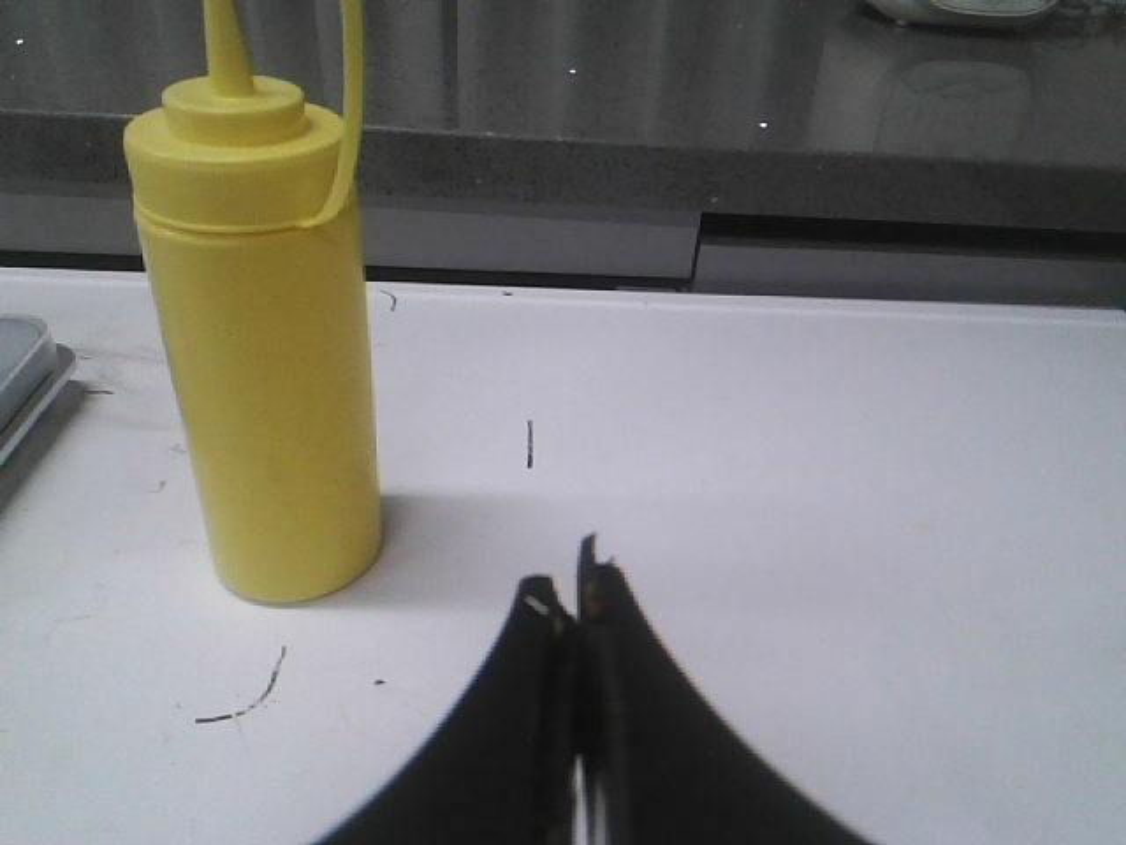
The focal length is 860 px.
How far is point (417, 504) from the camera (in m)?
0.362
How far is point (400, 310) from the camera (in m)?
0.500
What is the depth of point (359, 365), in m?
0.287
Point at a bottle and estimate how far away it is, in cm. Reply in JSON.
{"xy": [240, 168], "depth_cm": 23.1}
